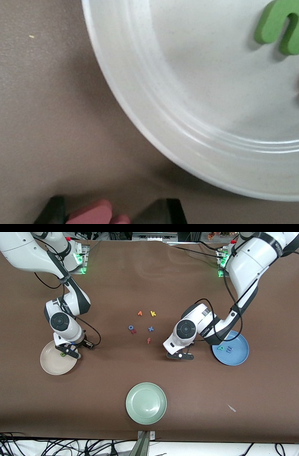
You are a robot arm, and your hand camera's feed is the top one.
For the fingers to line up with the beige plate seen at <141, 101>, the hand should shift 13mm to the right.
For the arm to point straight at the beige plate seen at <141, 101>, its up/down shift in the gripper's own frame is 67mm up.
